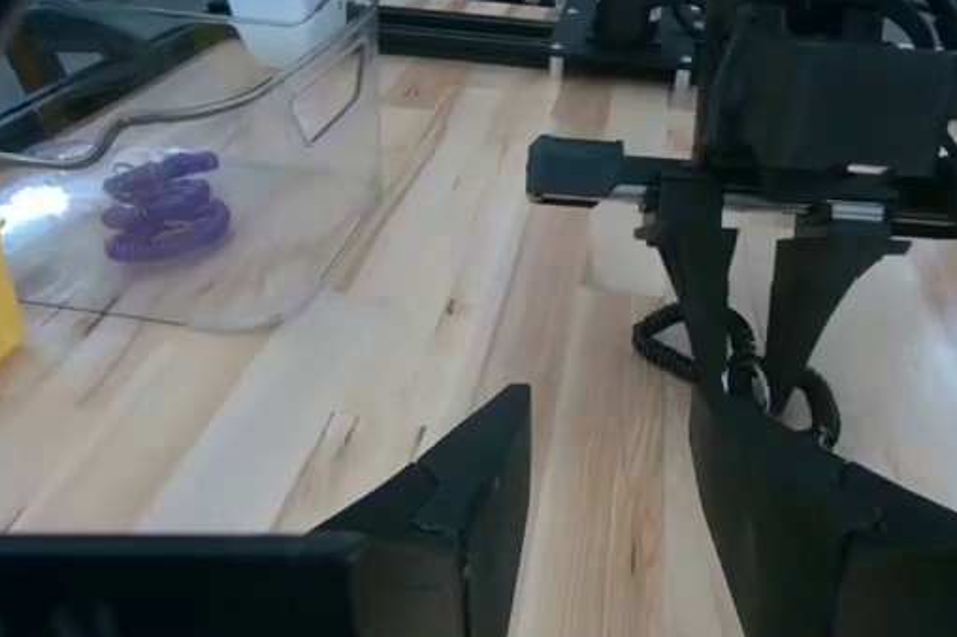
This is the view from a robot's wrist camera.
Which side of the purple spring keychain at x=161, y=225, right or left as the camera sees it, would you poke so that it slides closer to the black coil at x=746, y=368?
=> left
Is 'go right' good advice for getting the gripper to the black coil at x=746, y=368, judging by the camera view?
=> yes
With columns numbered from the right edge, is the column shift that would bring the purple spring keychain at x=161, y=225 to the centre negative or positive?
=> negative
